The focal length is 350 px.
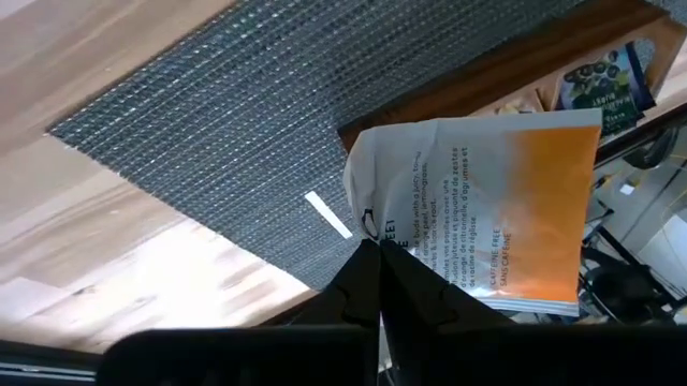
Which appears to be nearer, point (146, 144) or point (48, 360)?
point (146, 144)

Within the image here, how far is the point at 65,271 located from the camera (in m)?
0.280

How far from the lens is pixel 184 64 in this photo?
0.193 m

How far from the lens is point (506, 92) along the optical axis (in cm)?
25.0

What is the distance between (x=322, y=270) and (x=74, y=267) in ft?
0.831

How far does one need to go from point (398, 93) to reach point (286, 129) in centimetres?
9.0

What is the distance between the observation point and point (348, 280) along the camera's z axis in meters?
0.076

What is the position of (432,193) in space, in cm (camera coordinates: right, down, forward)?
(2.5, 0.0, 10.3)

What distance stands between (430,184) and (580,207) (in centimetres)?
4.4

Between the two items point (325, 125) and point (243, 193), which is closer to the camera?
point (325, 125)

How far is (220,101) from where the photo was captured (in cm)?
21.9

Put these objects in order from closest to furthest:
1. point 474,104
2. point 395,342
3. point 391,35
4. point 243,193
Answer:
point 395,342 < point 391,35 < point 474,104 < point 243,193

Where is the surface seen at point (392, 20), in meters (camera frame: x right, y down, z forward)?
(0.028, -0.110, 0.221)

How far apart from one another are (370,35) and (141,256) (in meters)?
0.261

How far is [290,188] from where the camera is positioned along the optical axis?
0.998ft

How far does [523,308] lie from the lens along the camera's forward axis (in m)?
0.112

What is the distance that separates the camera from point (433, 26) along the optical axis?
0.772 feet

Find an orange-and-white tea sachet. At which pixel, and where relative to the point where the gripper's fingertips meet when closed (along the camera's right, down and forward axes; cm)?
(493, 209), offset (3.3, -1.4, -0.6)
